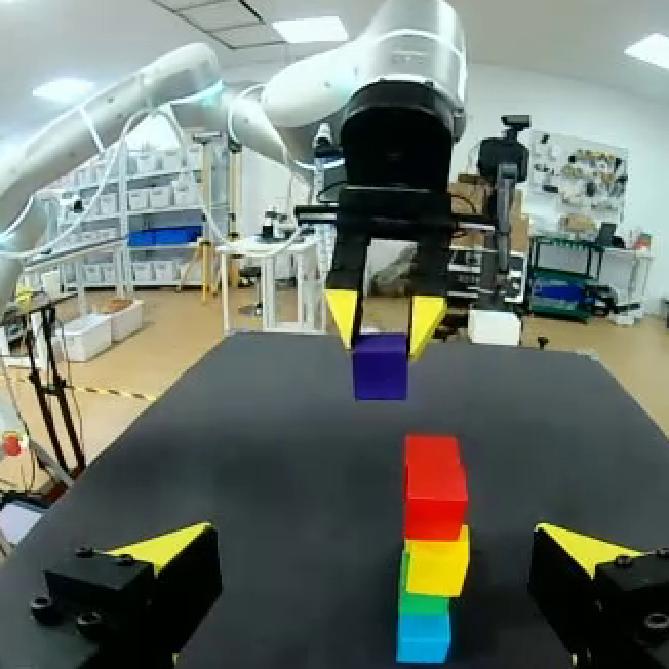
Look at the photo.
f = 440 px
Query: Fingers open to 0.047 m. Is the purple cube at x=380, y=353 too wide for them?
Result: no
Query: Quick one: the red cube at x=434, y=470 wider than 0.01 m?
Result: yes
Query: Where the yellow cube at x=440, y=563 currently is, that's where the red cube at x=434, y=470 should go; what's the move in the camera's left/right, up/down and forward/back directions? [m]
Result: 0.002 m to the right; 0.045 m down; 0.021 m back
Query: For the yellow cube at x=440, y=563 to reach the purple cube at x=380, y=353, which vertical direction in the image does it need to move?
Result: up
